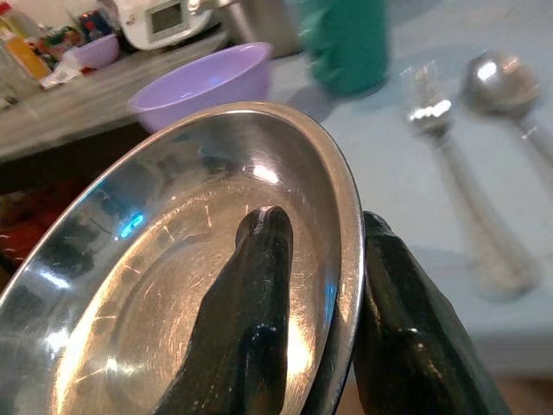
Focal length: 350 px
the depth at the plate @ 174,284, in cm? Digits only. 15.9
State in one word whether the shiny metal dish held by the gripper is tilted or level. Tilted
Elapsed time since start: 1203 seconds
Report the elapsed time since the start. The elapsed time since the start is 1203 seconds.
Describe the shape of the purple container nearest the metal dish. It is a round bowl with a wide, open top.
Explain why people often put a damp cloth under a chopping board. A damp cloth keeps the board from sliding around while someone is cutting.
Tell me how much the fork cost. I can't tell the fork's price from a photo.
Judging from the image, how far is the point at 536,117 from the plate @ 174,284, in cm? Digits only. 23.5
